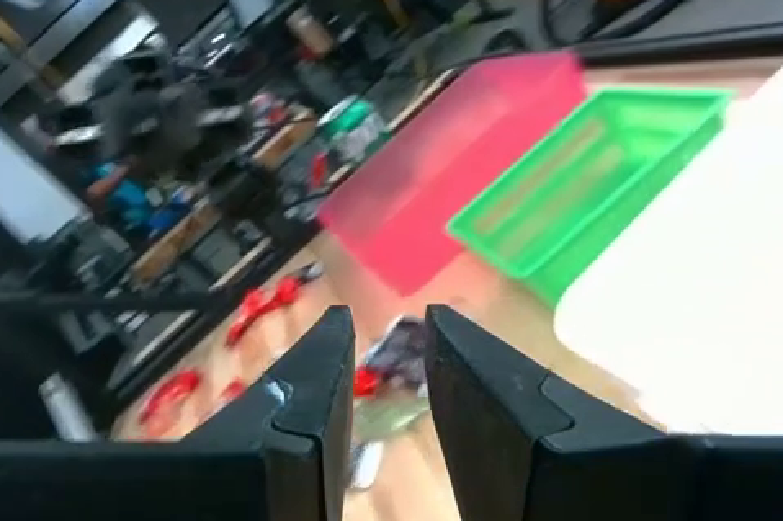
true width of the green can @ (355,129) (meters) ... 0.069
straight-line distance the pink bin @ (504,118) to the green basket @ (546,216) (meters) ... 0.098
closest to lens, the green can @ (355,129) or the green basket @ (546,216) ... green basket
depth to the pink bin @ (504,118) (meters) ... 0.437
